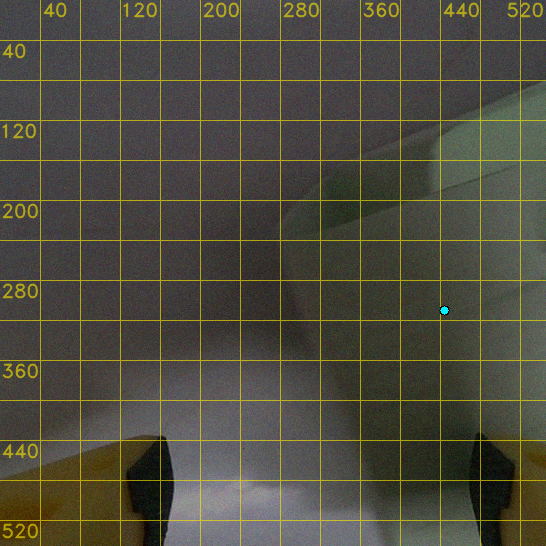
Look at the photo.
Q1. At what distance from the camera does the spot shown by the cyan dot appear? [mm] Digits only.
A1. 86

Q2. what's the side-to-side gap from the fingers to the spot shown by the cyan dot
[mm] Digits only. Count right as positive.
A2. +20

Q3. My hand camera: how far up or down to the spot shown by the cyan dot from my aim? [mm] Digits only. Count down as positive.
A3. -28

